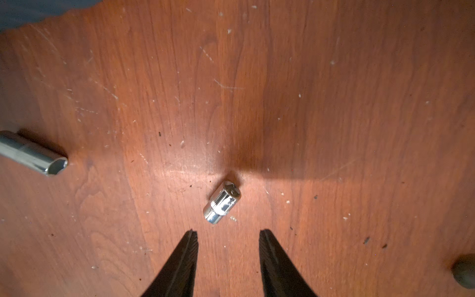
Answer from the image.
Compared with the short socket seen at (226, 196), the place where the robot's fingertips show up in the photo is lower.
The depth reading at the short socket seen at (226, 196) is 11.4 cm.
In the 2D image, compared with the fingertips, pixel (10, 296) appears lower.
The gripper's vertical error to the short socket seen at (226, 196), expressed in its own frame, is 0.9 cm up.
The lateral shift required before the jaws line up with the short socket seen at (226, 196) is 0.4 cm to the left.
